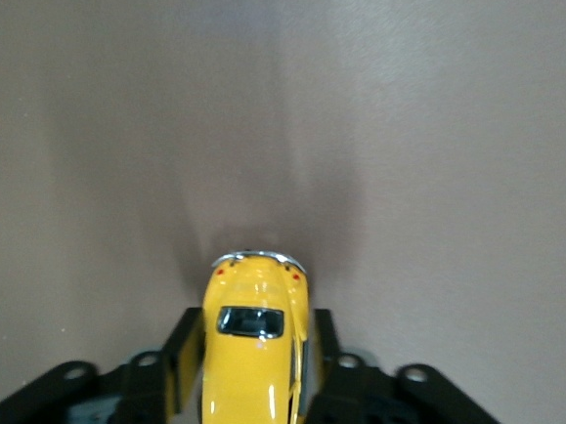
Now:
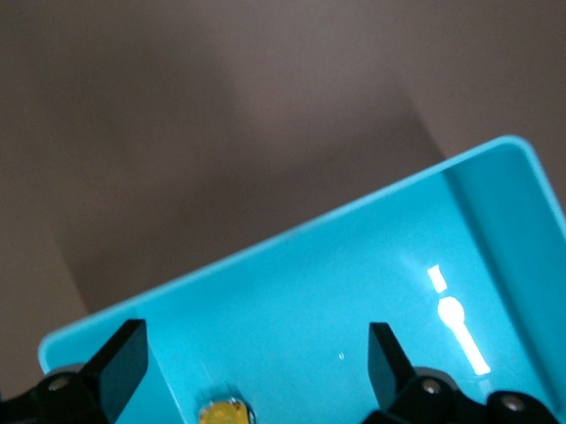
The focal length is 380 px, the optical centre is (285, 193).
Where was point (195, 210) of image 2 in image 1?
out of view
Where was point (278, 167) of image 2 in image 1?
out of view
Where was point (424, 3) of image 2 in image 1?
out of view
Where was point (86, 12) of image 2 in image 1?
[155, 197]
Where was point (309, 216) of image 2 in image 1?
out of view
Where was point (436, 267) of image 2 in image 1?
out of view
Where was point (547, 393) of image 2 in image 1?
out of view
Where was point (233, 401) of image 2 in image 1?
out of view
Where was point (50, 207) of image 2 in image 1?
out of view
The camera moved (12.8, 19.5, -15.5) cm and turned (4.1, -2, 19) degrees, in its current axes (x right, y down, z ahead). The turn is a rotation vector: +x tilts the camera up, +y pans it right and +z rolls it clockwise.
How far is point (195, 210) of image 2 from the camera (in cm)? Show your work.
In image 1: out of view, so can't triangulate
Estimated depth ~ 32.9 cm
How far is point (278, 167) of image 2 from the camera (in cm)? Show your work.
In image 1: out of view, so can't triangulate
Estimated depth ~ 32.2 cm
